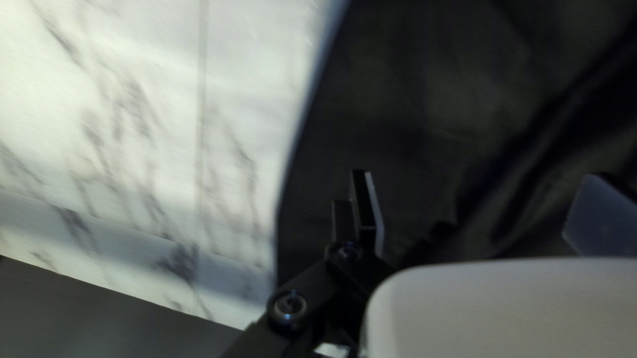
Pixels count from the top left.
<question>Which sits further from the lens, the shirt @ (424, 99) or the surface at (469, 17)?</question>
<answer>the shirt @ (424, 99)</answer>
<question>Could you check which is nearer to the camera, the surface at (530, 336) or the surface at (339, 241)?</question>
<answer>the surface at (530, 336)</answer>
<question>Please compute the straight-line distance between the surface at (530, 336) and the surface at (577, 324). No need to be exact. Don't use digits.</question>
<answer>one centimetre</answer>
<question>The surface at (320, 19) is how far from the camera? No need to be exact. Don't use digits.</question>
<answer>nineteen centimetres</answer>
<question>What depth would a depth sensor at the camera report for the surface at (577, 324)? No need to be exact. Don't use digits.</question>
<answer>seven centimetres</answer>
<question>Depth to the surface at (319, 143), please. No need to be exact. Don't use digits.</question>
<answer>twenty-three centimetres</answer>
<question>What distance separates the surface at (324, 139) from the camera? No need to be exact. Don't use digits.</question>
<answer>twenty-three centimetres</answer>
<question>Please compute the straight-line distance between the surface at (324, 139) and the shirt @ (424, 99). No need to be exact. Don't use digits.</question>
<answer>seven centimetres</answer>
